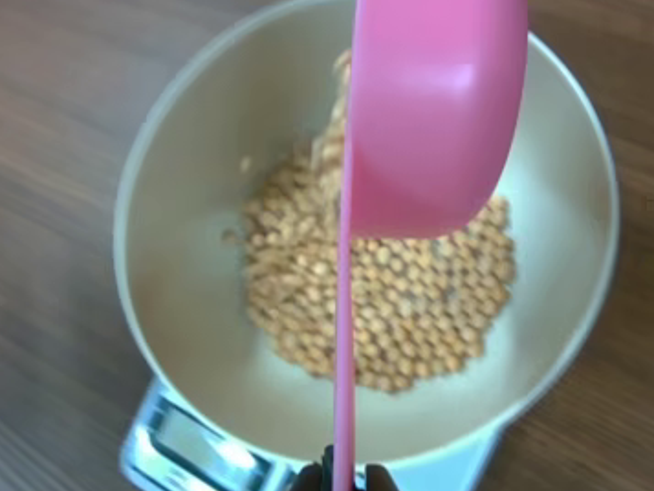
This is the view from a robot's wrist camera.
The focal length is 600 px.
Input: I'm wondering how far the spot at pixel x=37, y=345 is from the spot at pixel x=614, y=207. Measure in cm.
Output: Approx. 30.0 cm
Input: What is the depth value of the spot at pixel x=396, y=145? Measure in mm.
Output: Approx. 116 mm
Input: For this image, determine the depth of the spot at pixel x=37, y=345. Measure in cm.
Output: Approx. 33.2 cm
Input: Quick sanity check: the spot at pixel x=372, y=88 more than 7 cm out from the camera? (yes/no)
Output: Yes
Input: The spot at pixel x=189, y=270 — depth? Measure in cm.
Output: Approx. 24.5 cm
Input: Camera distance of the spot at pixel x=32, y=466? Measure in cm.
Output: Approx. 31.3 cm
